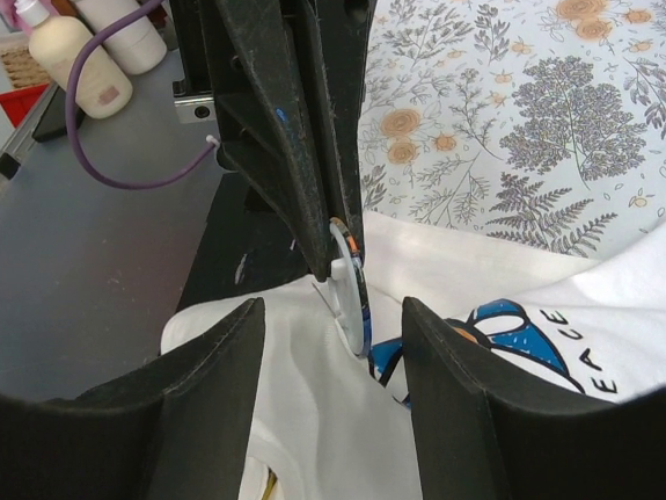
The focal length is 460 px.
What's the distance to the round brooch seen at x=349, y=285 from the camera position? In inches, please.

5.3

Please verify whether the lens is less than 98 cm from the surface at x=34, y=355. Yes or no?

Yes.

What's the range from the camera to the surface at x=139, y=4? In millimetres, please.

666

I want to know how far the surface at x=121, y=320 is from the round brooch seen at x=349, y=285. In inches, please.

14.0

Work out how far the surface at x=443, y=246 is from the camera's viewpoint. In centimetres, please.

34.7

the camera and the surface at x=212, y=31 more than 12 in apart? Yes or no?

No.

